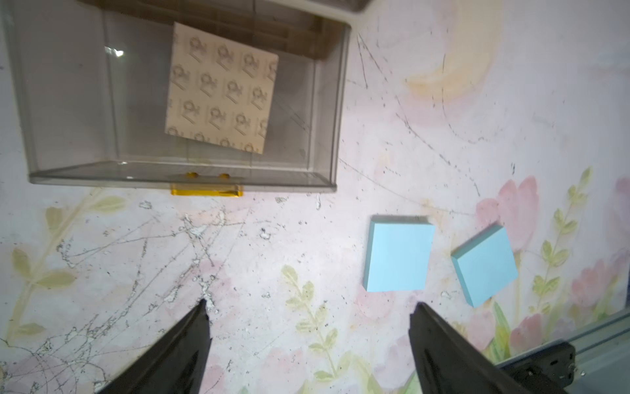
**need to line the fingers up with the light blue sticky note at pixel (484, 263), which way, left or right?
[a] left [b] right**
b

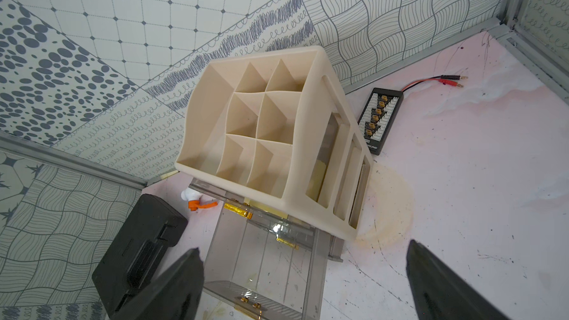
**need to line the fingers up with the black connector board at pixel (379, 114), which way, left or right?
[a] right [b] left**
a

